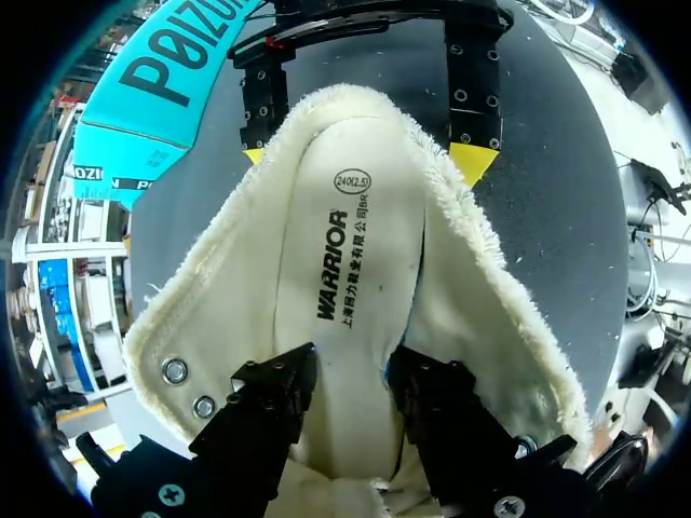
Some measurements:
- The spot at 424,128 is how far from the camera (cm)? Answer in JSON.
- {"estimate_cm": 10.4}
- What's the straight distance from the spot at 425,98 over to the spot at 342,288 (cm)? Answer in JSON.
- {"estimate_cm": 11.7}
- How far away does the spot at 342,288 sit from the point where this was shot (cm)? Answer in JSON.
- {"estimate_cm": 9.7}
